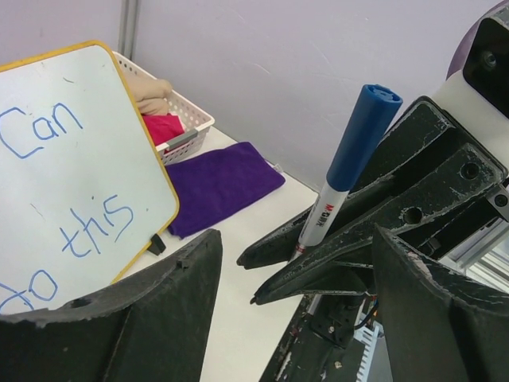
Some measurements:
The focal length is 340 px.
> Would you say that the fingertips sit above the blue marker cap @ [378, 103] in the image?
no
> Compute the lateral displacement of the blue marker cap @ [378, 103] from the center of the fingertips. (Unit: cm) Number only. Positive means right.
2.3
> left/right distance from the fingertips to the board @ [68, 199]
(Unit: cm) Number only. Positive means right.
-26.8
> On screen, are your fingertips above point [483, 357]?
yes
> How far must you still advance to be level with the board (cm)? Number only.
16.8
